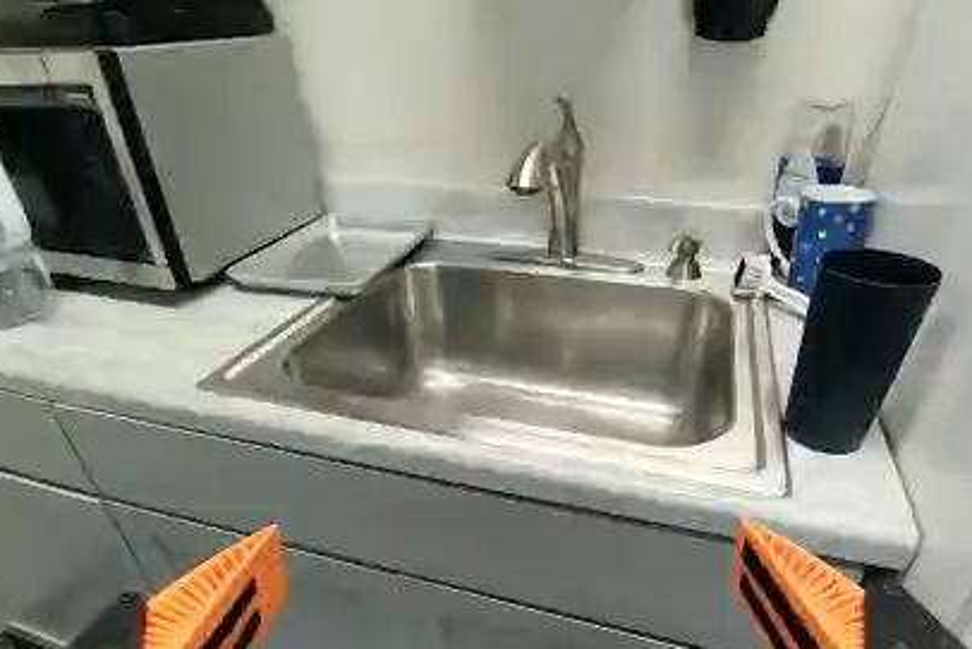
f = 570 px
Query: If someone denied that the patterned blue cup at (834, 221) is nearer the camera than the tall black tapered cup at (872, 298), would they be right or wrong?
Result: right
Query: Suppose a depth sensor read the patterned blue cup at (834, 221) as exactly as far away as the tall black tapered cup at (872, 298), and the reading for the tall black tapered cup at (872, 298) was accurate. Was the reading for the patterned blue cup at (834, 221) too high or too low?
Result: too low
